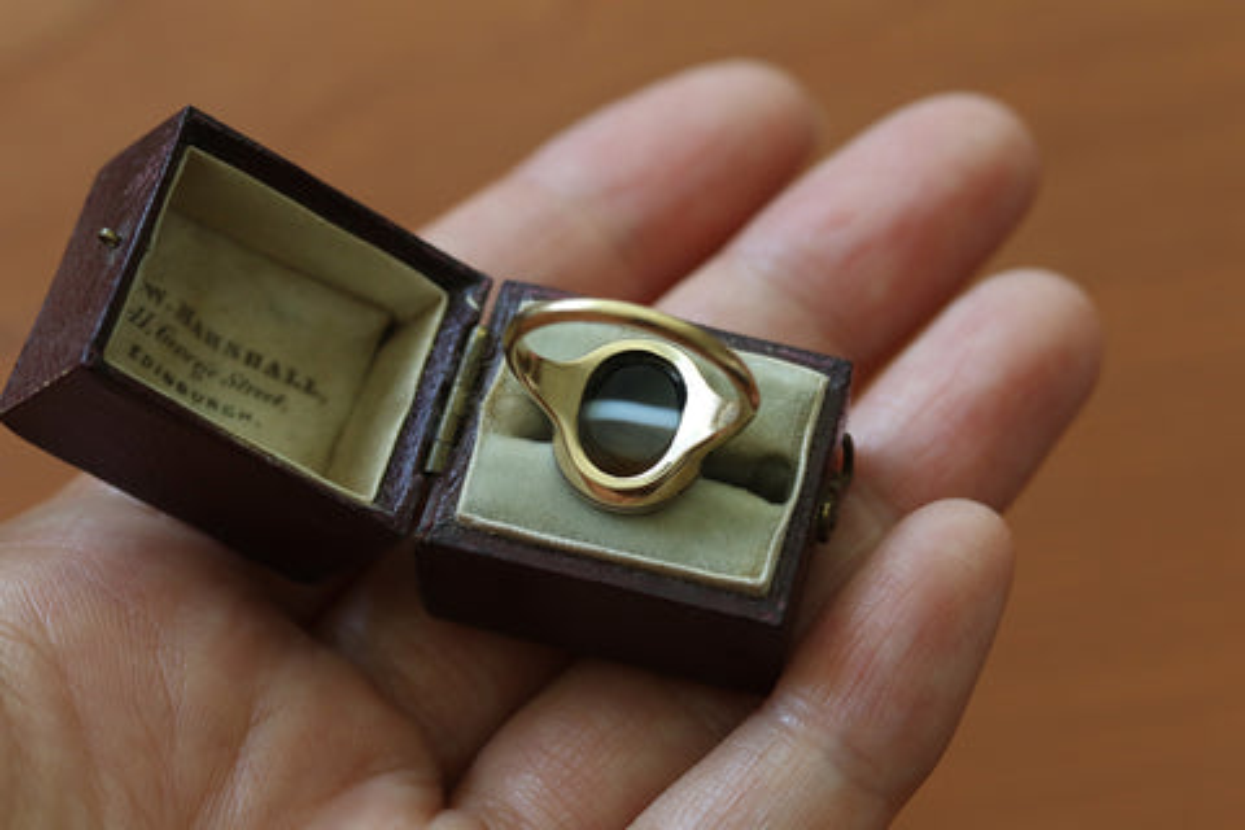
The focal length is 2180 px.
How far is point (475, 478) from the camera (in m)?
0.183
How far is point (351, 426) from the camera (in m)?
0.194
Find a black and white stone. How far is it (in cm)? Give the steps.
Pixel: (631, 413)
Endpoints: (608, 473), (652, 356)
Size in pixels = √((652 - 608)² + (473 - 356)²) = 125 px
Actual size ≈ 1.1 cm
Depth = focal length · actual size / size in pixels = 2180 · 1.1 / 125 = 19.2 cm
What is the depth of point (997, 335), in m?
0.210
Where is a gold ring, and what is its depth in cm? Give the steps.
Pixel: (631, 400)
Endpoints: (504, 341), (722, 442)
Size in pixels = √((722 - 504)² + (442 - 341)²) = 240 px
Actual size ≈ 2.0 cm
Depth = focal length · actual size / size in pixels = 2180 · 2.0 / 240 = 18.2 cm
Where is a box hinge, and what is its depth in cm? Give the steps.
Pixel: (457, 403)
Endpoints: (434, 473), (483, 328)
Size in pixels = √((483 - 434)² + (473 - 328)²) = 153 px
Actual size ≈ 1.3 cm
Depth = focal length · actual size / size in pixels = 2180 · 1.3 / 153 = 18.5 cm
